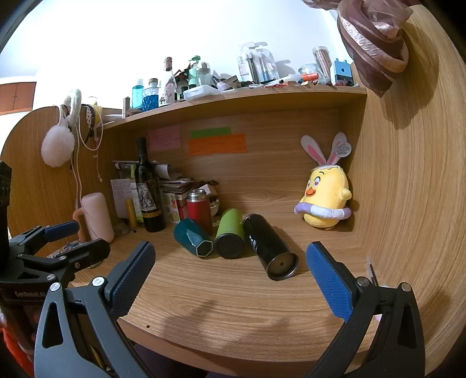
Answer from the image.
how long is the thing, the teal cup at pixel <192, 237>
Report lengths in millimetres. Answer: 103
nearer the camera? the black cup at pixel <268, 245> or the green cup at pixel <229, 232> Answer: black cup
